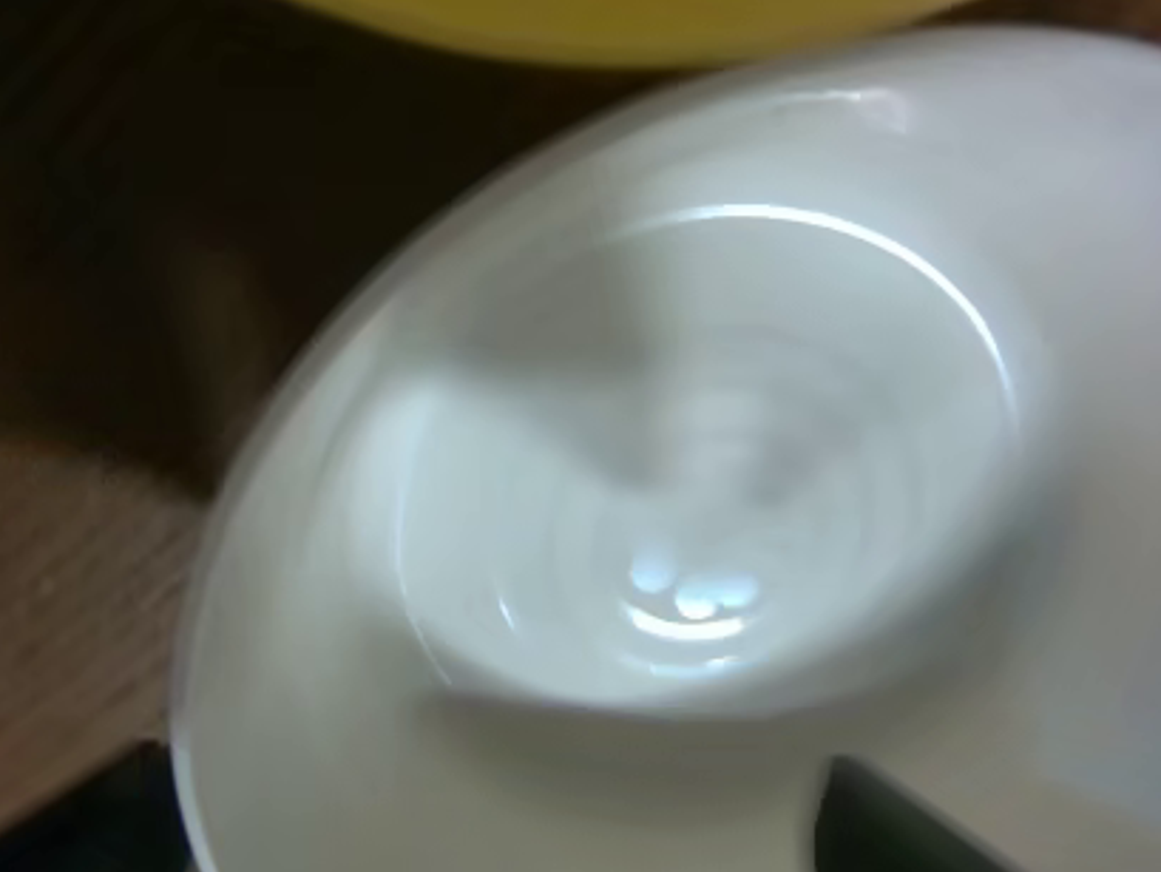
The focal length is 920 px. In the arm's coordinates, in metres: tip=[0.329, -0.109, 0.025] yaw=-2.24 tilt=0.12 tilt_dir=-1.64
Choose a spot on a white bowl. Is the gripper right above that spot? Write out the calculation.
White bowl: pixel (461, 850)
Where the gripper would land: (466, 667)
Error right in the picture ~ -0.002 m
Error up in the picture ~ -0.022 m
Picture right, in the arm's axes = (cos(yaw), sin(yaw)) = (cos(-2.24), sin(-2.24)) = (-0.620, -0.784)
Picture up, in the arm's axes = (-sin(yaw), cos(yaw)) = (0.784, -0.620)
Move = error right * picture right + error up * picture up = -0.002 * (-0.620, -0.784) + (-0.022) * (0.784, -0.620) = (-0.016, 0.015) m
Goal = tip + move = (0.329, -0.109) + (-0.016, 0.015) = (0.313, -0.094) m
Distance to move = sqrt((-0.016)**2 + 0.015**2) = 0.022 m
Lined up (within 0.02 m)? 0.022 >= 0.02, so no
